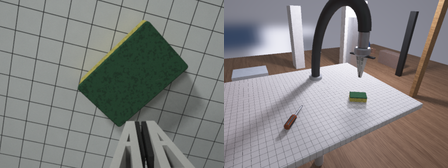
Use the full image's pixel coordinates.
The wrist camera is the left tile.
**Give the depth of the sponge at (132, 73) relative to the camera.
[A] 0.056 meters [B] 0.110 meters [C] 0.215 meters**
C

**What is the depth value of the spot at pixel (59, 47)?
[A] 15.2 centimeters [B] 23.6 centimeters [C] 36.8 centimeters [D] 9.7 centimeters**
B

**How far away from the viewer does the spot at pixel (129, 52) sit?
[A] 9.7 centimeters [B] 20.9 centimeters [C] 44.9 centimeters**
B

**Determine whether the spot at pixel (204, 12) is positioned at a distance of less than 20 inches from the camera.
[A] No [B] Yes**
B

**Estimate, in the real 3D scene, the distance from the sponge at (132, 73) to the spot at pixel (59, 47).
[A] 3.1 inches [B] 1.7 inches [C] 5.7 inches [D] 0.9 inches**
A

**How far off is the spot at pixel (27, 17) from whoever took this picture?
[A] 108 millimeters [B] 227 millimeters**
B

